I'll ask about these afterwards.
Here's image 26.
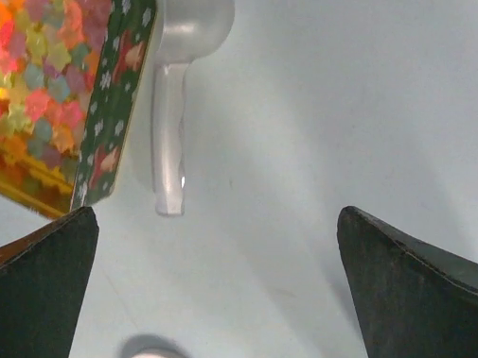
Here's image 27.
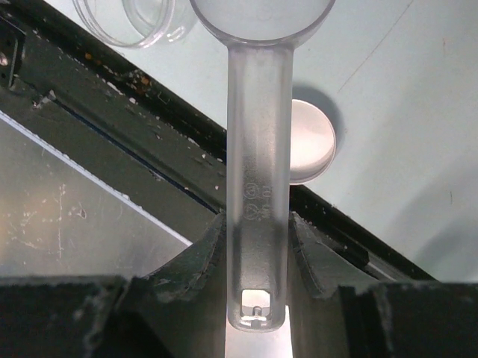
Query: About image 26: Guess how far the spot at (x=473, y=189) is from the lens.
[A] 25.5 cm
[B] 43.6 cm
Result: A
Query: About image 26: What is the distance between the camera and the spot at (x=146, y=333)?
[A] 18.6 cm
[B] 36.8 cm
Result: B
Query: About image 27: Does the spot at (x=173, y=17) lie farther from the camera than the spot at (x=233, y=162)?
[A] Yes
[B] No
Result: A
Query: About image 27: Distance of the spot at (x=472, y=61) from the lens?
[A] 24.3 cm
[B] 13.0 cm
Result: A
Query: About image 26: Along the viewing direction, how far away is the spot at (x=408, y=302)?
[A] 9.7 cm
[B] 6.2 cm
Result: A
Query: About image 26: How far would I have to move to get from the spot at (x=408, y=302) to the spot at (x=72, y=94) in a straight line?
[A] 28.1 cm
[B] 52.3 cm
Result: A
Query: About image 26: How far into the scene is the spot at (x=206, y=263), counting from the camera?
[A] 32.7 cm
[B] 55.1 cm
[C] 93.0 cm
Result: A
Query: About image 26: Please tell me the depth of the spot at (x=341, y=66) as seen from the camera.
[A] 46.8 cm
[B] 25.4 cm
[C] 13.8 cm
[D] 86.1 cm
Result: B
